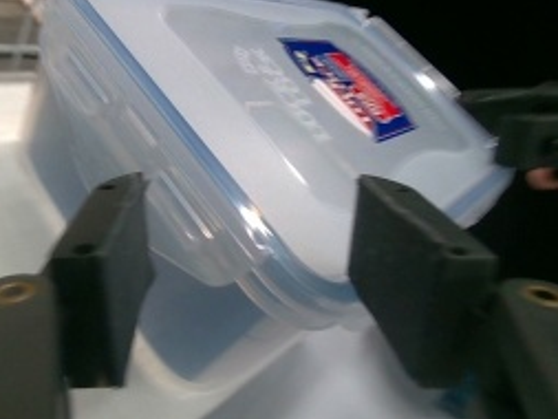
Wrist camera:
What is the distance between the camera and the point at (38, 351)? 2.3 inches
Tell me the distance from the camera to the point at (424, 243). 3.5 inches
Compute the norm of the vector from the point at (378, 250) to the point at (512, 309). 1.3 inches
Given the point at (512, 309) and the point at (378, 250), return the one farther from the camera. the point at (378, 250)
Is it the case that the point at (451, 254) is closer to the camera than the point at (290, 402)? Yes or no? yes
